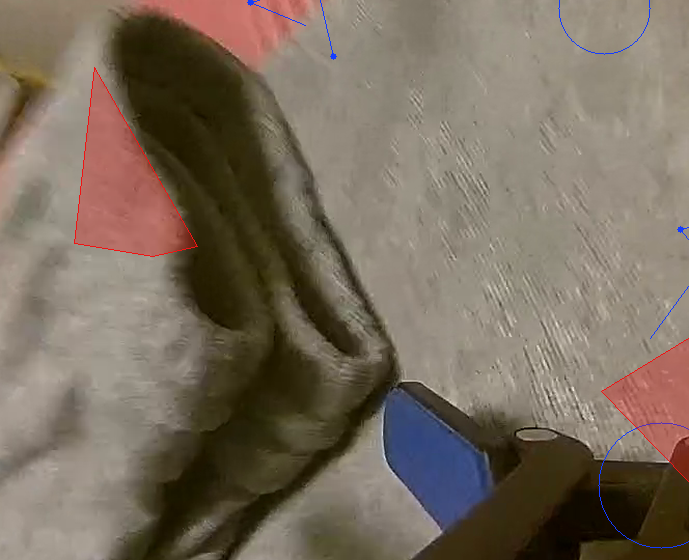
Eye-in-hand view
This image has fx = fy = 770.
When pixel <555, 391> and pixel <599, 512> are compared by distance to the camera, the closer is pixel <599, 512>.
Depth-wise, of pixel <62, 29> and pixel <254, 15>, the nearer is pixel <254, 15>.
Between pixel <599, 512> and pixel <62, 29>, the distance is 2.125 m.
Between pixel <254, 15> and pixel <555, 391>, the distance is 0.285 m.
